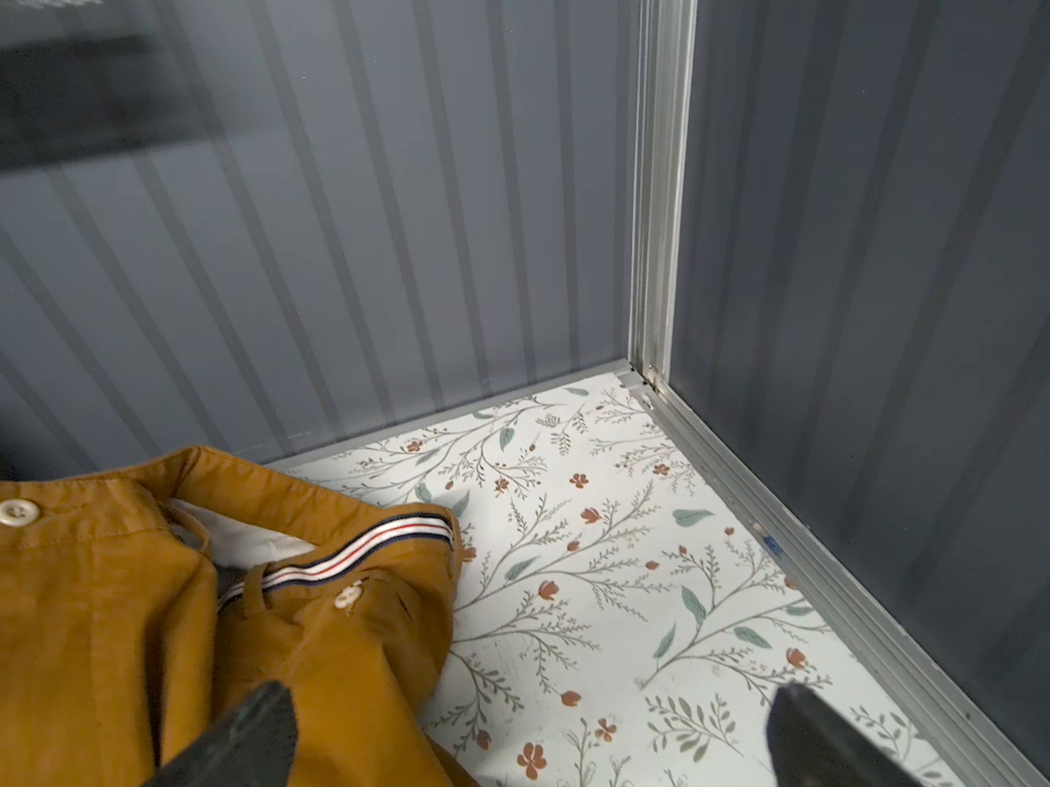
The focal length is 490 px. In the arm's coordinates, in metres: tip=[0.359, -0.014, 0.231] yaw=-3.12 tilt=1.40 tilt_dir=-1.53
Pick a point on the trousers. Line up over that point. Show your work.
Trousers: pixel (47, 645)
Where the gripper would land: below the image
Gap right in the image ≈ -0.227 m
Gap up in the image ≈ 0.072 m
Image right, in the arm's axes = (cos(yaw), sin(yaw)) = (cos(-3.12), sin(-3.12)) = (-1.000, -0.022)
Image up, in the arm's axes = (-sin(yaw), cos(yaw)) = (0.022, -1.000)
Move = gap right × image right + gap up × image up = -0.227 × (-1.000, -0.022) + 0.072 × (0.022, -1.000) = (0.229, -0.067) m
New position = tip + move = (0.359, -0.014) + (0.229, -0.067) = (0.588, -0.081) m
Length of the move = √(0.229² + (-0.067)²) = 0.239 m
Lined up to begin with (within 0.02 m)? 0.239 ≥ 0.02, so no
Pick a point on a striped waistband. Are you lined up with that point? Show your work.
Striped waistband: pixel (351, 550)
Where the gripper would land: below the image
Gap right in the image ≈ -0.154 m
Gap up in the image ≈ 0.190 m
Image right, in the arm's axes = (cos(yaw), sin(yaw)) = (cos(-3.12), sin(-3.12)) = (-1.000, -0.022)
Image up, in the arm's axes = (-sin(yaw), cos(yaw)) = (0.022, -1.000)
Move = gap right × image right + gap up × image up = -0.154 × (-1.000, -0.022) + 0.190 × (0.022, -1.000) = (0.158, -0.187) m
New position = tip + move = (0.359, -0.014) + (0.158, -0.187) = (0.517, -0.201) m
Length of the move = √(0.158² + (-0.187)²) = 0.245 m
Lined up (within 0.02 m)? 0.245 ≥ 0.02, so no
